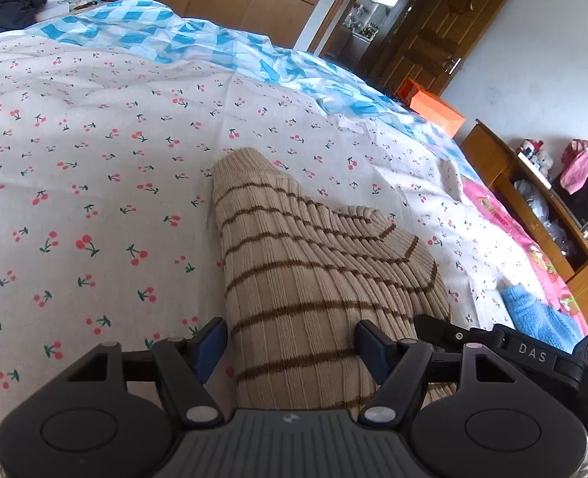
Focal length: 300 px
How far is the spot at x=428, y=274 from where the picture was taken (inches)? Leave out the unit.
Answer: 9.4
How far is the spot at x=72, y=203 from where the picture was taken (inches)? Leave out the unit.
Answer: 7.1
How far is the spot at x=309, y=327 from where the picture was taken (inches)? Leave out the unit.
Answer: 5.6
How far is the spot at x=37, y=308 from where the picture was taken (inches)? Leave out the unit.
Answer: 4.8
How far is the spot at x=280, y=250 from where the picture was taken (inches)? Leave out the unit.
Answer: 6.9
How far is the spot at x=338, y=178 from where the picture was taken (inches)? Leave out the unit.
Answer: 14.3
